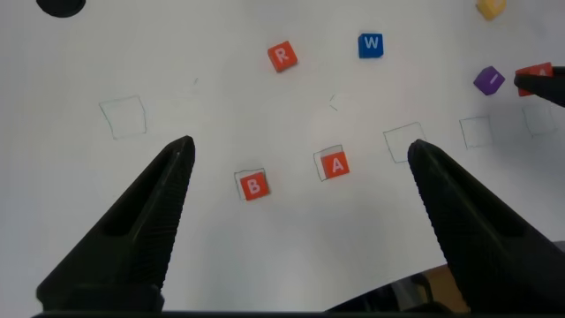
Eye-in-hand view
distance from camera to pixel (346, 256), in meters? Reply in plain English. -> Seen from the camera, pixel (346, 256) lies at a depth of 0.391 meters.
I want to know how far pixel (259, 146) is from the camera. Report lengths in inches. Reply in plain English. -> The distance between the lens and pixel (259, 146) is 15.0 inches.
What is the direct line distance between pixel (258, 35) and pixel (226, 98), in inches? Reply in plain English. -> The distance from pixel (258, 35) to pixel (226, 98) is 3.8 inches.
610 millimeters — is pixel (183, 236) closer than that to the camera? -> yes
